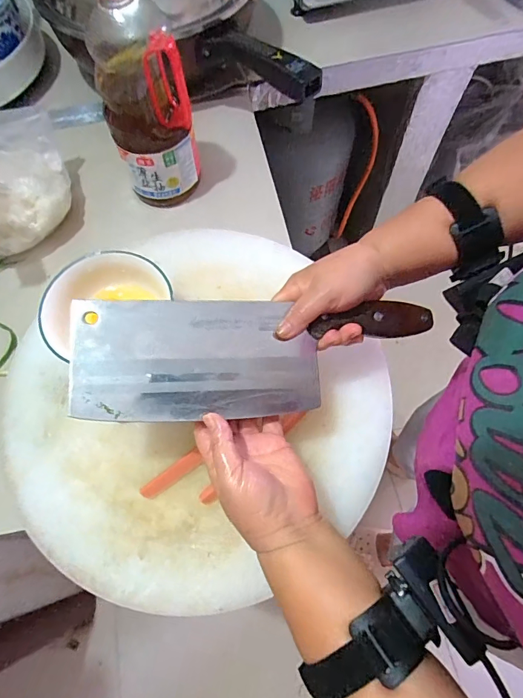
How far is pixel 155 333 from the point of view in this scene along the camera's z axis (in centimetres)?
32.9

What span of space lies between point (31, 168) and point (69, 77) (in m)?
0.333

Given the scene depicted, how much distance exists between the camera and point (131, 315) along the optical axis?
32.6 centimetres

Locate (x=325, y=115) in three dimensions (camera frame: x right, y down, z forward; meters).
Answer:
(0.141, -0.521, 0.908)

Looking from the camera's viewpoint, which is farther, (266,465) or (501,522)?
(266,465)

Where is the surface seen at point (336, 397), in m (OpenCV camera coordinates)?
(0.078, 0.051, 0.431)

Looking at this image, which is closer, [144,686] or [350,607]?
[350,607]

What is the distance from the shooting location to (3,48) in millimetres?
582

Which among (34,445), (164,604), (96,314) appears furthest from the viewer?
(34,445)

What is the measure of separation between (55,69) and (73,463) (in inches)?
27.33

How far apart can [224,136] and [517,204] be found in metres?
0.448

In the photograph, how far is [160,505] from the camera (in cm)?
38.8

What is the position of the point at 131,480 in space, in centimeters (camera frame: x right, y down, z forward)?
(-12.9, 13.0, 39.6)

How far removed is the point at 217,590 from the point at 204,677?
916 millimetres

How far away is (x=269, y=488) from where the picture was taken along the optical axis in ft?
0.950

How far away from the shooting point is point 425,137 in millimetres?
993

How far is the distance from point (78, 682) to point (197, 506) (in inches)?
37.59

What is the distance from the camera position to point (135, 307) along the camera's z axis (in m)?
0.328

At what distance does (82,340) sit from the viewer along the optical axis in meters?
0.311

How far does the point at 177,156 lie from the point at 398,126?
66.8 centimetres

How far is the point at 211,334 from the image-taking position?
34.0cm

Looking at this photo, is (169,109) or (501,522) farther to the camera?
(169,109)

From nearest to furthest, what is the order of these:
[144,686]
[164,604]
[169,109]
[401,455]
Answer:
[164,604] < [169,109] < [401,455] < [144,686]
